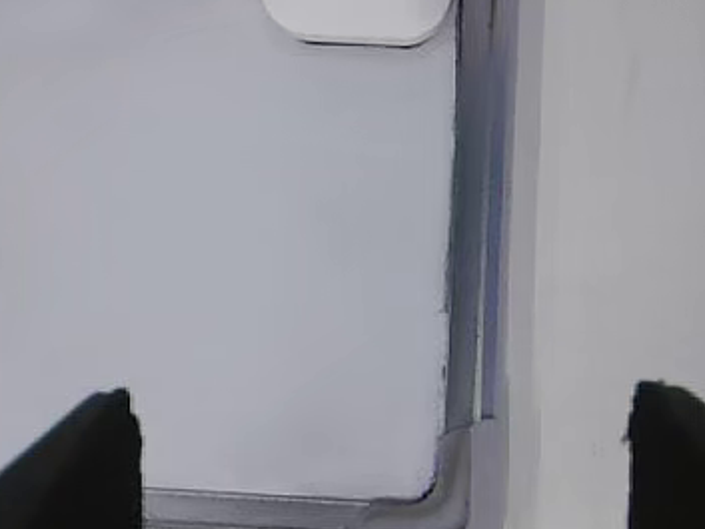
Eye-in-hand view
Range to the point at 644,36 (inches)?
About 13.1 in

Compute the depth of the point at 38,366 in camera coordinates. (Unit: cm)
About 33.6 cm

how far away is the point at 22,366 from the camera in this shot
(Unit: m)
About 0.336 m

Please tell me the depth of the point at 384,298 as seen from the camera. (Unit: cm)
About 32.5 cm

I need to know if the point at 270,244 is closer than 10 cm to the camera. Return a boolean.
False

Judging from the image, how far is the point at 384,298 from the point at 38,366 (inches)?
About 4.7 in

